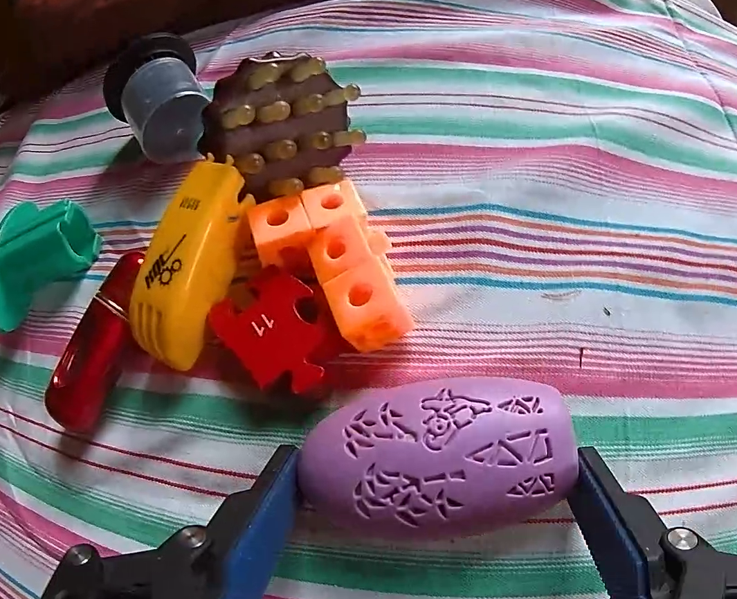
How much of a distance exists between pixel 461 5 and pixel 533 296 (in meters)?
0.21

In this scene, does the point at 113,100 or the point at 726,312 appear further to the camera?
the point at 113,100

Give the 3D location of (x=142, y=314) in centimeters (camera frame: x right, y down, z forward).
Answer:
(-7.6, 0.3, 12.8)

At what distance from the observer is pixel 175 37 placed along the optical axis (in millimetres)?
188

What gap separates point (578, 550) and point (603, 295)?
0.09m

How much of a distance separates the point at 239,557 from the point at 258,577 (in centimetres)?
1.2

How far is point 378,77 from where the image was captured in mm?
204

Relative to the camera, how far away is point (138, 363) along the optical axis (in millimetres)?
149

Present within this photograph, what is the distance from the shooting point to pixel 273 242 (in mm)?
137

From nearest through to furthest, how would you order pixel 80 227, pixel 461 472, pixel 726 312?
pixel 461 472, pixel 726 312, pixel 80 227

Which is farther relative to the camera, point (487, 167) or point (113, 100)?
point (113, 100)

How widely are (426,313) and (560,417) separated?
2.27 inches

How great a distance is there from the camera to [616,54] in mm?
197

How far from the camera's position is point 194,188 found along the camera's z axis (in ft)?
0.44

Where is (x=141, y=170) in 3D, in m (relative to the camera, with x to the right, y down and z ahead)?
(-0.126, -0.072, 0.203)

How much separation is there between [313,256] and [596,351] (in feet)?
0.32

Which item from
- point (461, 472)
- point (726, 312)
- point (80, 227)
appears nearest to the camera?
point (461, 472)

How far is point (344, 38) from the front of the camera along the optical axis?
0.23m

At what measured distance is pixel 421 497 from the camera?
9.0 cm

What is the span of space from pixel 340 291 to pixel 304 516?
0.226 feet

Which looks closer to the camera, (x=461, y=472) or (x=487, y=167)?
(x=461, y=472)

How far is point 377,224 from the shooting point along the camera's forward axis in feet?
0.52

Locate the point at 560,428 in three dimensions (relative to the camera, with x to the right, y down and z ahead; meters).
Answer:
(0.048, 0.032, 0.095)
